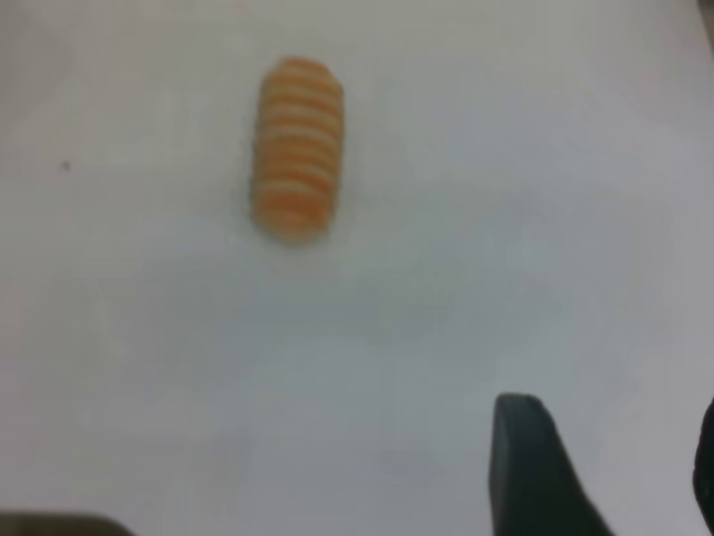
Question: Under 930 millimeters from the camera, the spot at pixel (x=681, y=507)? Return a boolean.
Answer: true

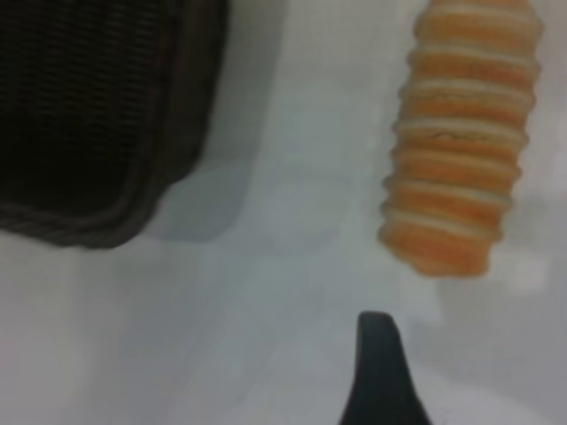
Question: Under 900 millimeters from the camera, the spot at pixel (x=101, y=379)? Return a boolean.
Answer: true

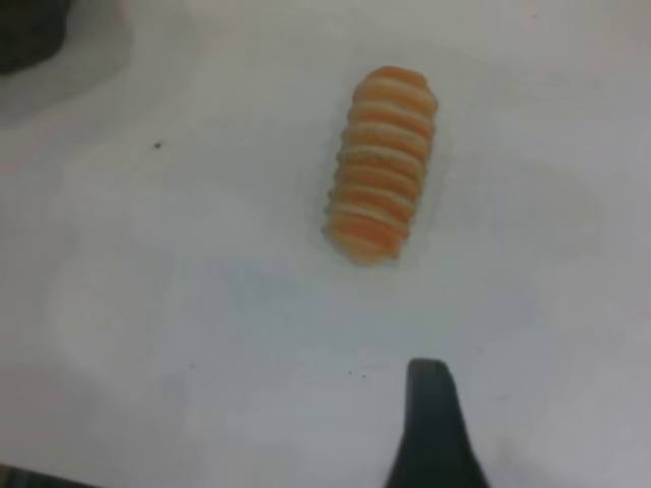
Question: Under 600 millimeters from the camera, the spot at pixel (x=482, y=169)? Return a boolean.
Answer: true

